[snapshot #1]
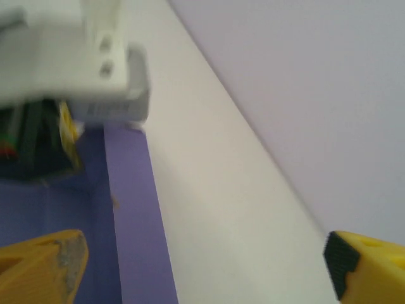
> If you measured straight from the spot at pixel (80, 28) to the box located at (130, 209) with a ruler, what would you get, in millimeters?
About 109 millimetres
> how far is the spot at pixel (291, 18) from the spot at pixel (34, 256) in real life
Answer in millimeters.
About 563 millimetres
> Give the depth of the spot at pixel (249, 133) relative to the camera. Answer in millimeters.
About 588 millimetres
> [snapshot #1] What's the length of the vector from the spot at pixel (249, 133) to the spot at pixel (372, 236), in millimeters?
About 354 millimetres
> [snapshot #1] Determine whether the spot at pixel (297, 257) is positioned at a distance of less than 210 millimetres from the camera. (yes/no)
No
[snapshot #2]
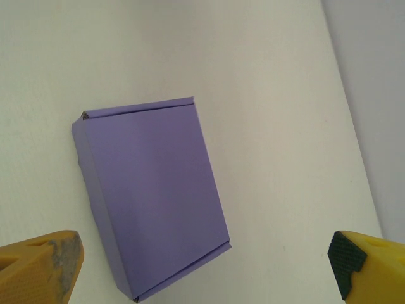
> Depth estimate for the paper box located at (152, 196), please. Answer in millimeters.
About 200 millimetres
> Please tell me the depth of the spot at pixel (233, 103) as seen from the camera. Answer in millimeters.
About 327 millimetres
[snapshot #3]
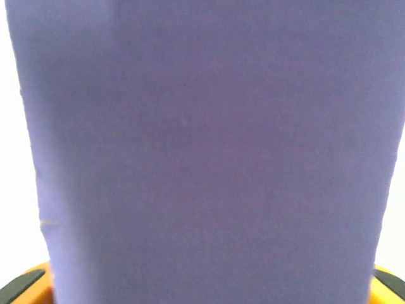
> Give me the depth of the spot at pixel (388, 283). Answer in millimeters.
About 59 millimetres
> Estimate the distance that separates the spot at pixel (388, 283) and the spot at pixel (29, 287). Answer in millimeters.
About 85 millimetres
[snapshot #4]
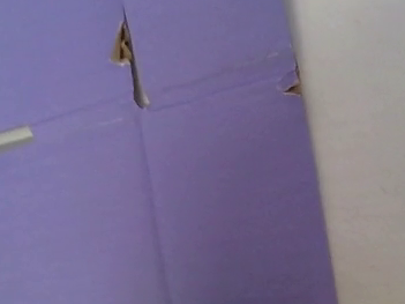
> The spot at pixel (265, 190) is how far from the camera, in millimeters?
About 90 millimetres
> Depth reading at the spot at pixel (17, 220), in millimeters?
About 124 millimetres
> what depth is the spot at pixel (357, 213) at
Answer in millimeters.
About 85 millimetres
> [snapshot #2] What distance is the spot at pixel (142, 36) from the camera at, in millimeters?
About 261 millimetres
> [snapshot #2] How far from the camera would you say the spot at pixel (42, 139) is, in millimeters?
About 199 millimetres
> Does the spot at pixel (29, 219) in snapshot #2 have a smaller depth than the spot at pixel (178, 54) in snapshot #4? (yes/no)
No
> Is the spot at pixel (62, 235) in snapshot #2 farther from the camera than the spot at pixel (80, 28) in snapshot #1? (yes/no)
No
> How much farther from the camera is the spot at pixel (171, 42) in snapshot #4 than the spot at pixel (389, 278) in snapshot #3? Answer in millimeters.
39 millimetres
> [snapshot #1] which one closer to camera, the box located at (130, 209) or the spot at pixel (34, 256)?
The spot at pixel (34, 256)
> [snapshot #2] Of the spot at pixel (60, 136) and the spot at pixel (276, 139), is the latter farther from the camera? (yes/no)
Yes
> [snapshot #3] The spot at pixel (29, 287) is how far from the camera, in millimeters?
About 57 millimetres
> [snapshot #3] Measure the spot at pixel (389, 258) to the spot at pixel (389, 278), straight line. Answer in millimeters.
About 285 millimetres
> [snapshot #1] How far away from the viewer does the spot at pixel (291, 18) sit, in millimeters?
About 492 millimetres
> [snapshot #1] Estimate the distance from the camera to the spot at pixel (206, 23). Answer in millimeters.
About 582 millimetres
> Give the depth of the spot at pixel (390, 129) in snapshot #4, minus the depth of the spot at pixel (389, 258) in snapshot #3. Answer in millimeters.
-194 millimetres
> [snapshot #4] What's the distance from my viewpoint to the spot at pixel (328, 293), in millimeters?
About 85 millimetres
